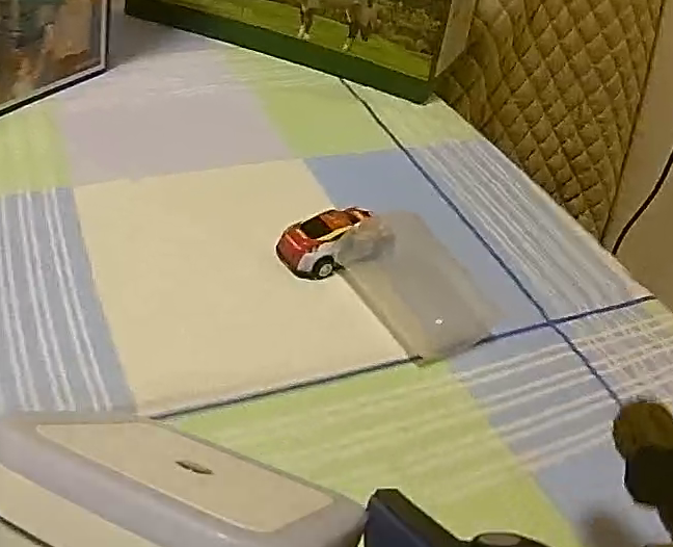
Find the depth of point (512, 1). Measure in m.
0.774 metres
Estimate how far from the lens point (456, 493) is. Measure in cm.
31.1 centimetres
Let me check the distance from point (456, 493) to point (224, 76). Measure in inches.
14.7 inches
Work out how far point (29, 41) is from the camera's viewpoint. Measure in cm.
46.4 centimetres
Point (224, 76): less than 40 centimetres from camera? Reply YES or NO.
NO
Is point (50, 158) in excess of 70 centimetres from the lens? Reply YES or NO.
NO
